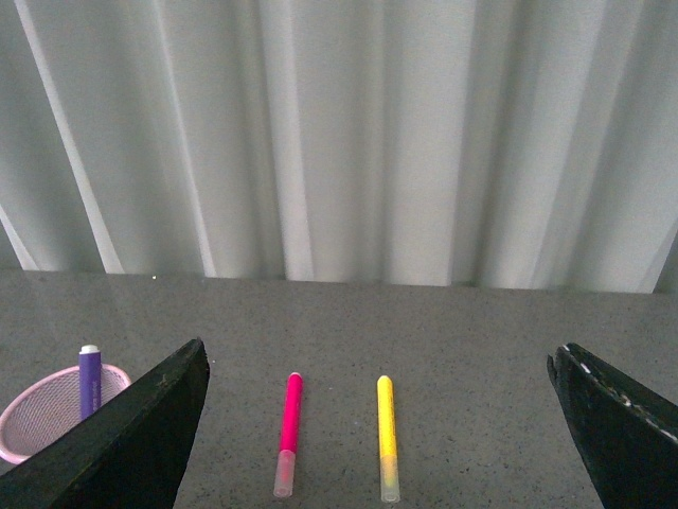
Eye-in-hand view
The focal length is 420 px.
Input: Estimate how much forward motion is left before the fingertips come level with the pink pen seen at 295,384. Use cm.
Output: approximately 25.2 cm
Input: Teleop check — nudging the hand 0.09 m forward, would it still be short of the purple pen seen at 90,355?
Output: yes
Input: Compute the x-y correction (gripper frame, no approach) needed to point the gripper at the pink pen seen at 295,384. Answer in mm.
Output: left 56 mm / down 276 mm
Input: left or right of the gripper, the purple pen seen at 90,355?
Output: left
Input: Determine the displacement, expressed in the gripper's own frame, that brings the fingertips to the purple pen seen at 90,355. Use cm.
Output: left 20.8 cm / down 16.5 cm / forward 17.6 cm
